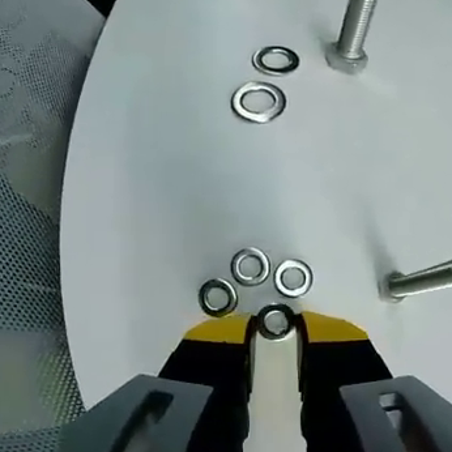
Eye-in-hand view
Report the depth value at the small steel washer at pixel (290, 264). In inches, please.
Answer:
5.4
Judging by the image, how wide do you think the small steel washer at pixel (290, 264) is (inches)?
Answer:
0.7
